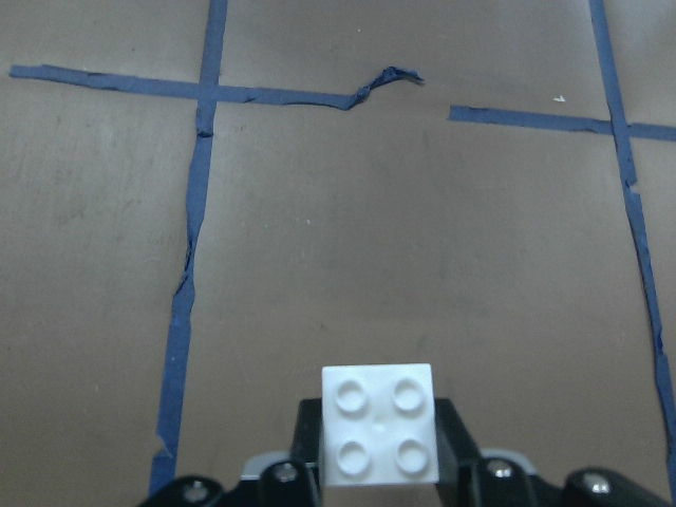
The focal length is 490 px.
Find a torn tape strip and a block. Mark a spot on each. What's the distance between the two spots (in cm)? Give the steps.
Torn tape strip: at (461, 113), depth ≈ 28.1 cm
Block: at (378, 406), depth ≈ 13.9 cm
Offset in the image plane ≈ 13.6 cm
Depth offset = 28.1 - 13.9 = 14.2 cm
Distance = sqrt(offset in the image plane^2 + depth offset^2) = sqrt(13.6^2 + 14.2^2) = 19.7 cm
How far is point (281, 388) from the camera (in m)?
0.224
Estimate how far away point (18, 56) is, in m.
0.260
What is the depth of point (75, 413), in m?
0.212
